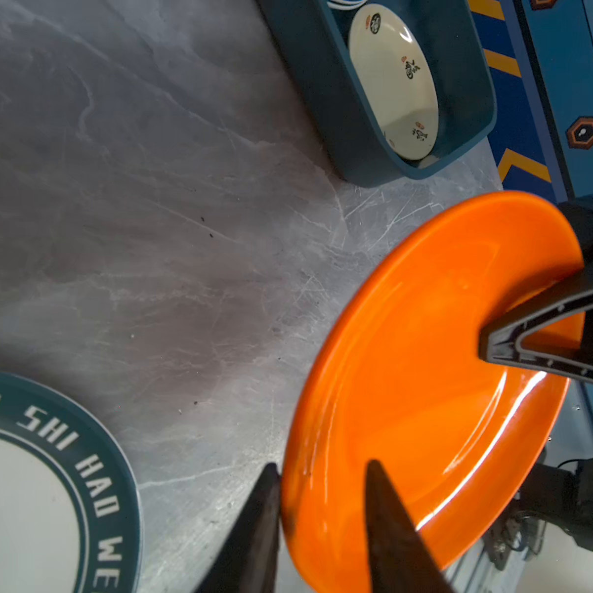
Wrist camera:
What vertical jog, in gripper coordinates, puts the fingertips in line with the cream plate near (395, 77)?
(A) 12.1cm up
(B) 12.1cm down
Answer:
A
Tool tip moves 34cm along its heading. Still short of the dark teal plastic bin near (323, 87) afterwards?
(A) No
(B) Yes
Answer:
A
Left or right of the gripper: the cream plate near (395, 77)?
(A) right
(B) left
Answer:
A
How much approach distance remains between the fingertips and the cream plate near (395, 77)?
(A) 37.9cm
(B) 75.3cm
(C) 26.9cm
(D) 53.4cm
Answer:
A
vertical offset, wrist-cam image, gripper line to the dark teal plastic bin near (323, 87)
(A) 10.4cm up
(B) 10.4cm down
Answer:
A
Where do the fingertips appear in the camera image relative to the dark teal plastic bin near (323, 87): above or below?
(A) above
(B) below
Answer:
B
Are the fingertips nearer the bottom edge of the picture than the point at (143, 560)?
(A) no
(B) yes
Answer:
A
